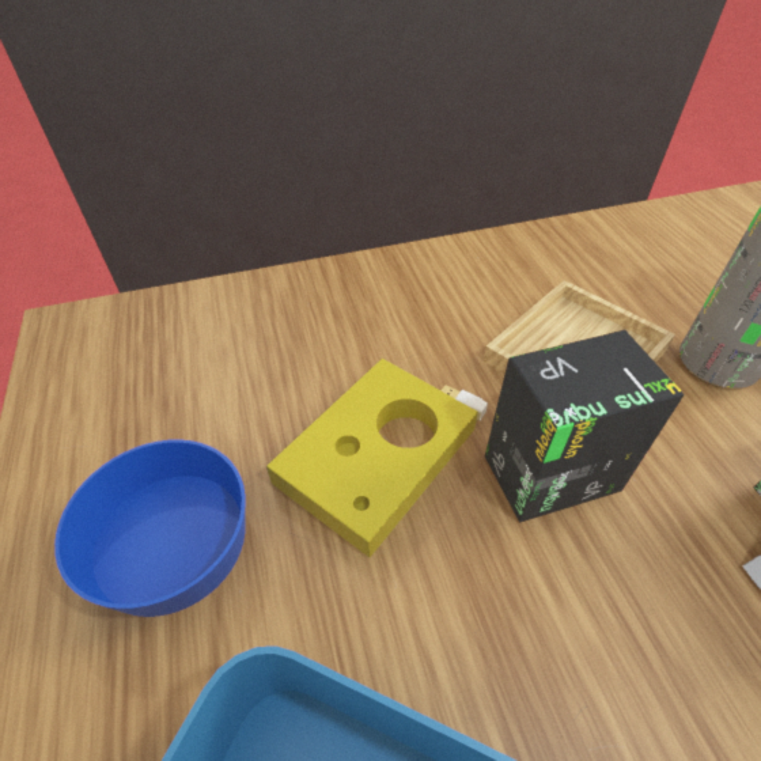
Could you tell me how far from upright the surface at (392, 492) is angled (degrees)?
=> 90
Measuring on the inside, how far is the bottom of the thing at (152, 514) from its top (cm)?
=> 2.7
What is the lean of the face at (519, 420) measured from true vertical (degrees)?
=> 0
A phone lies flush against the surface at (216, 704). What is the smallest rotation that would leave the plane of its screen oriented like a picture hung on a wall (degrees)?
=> 0
